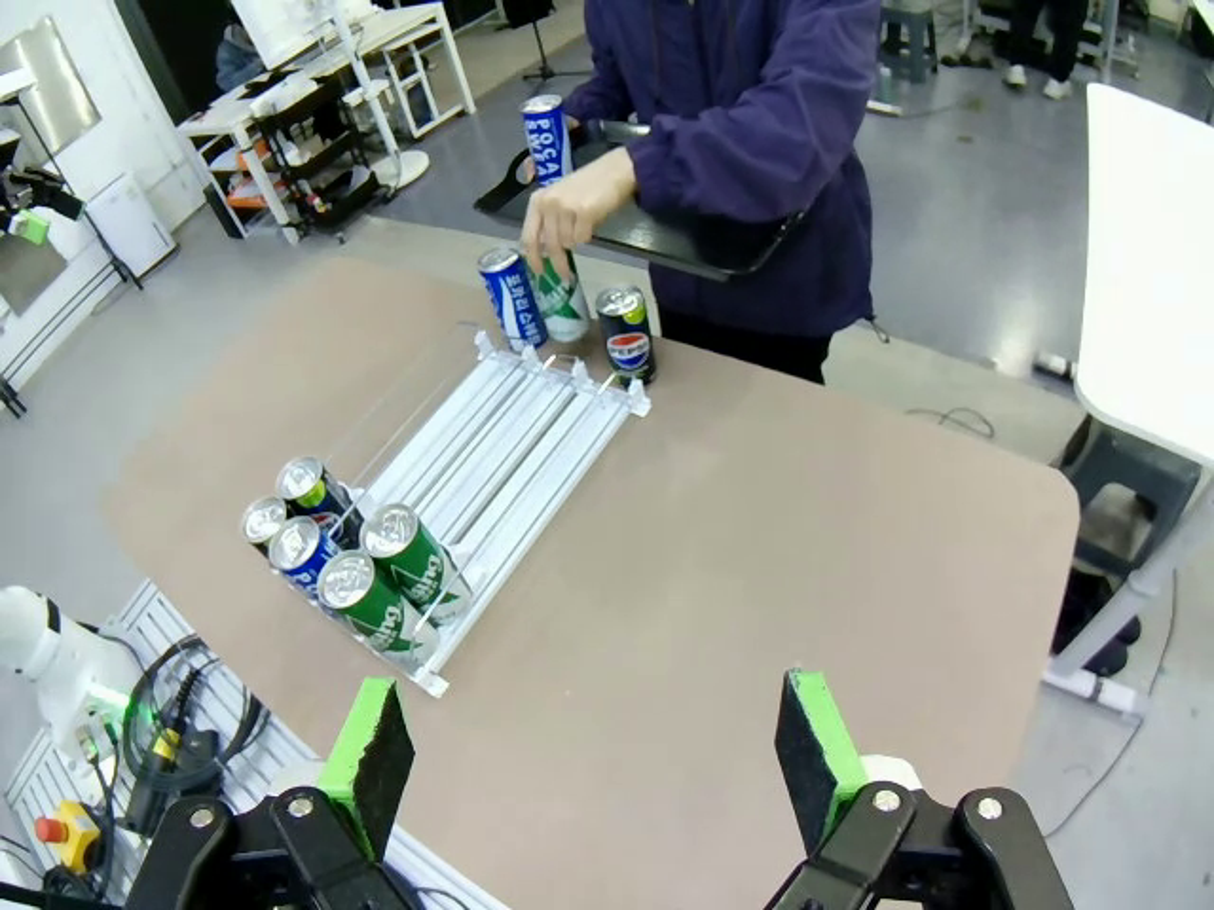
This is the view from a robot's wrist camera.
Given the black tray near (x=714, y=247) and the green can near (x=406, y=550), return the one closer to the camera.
Looks like the green can.
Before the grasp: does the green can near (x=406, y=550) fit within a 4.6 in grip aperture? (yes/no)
Yes
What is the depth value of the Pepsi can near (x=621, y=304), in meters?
The camera is 0.692 m from the Pepsi can near (x=621, y=304).
